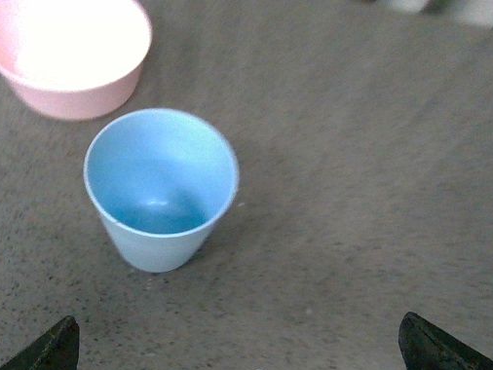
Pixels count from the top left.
1. I need to point straight at the pink bowl at pixel [70, 55]. How much left/right, how much up/down?
To face the pink bowl at pixel [70, 55] head-on, the hand should translate 12.5 centimeters to the left and 4.0 centimeters up.
2. Along the gripper's forward direction, how far do the fingertips have left to the pink bowl at pixel [70, 55]?
Moving straight along its axis, the tool tip reaches the level of the pink bowl at pixel [70, 55] after 28.8 centimeters.
